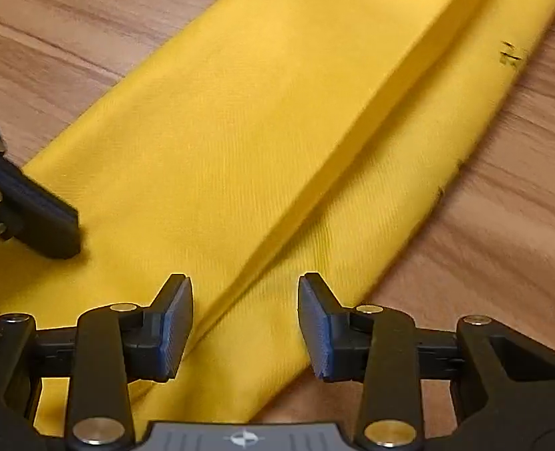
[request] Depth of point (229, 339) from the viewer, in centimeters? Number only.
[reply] 17.6
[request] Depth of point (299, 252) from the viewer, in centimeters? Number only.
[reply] 18.9
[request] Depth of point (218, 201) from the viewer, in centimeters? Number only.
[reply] 18.8
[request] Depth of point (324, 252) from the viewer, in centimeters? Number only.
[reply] 18.9
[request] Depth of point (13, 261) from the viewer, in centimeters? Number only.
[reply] 17.8
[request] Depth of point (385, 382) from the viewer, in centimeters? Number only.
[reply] 7.3
